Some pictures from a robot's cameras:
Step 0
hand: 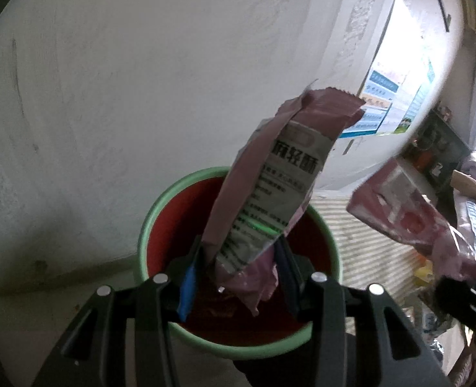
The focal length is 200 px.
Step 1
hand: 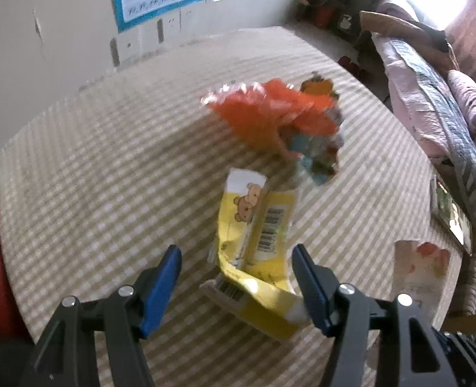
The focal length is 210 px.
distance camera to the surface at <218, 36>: 271 millimetres
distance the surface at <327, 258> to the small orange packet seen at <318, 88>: 169 millimetres
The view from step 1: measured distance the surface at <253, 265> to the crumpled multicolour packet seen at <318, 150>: 96 millimetres
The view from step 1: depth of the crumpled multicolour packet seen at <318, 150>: 151 millimetres
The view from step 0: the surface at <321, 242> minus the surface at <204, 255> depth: 143 millimetres
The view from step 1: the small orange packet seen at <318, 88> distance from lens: 195 millimetres
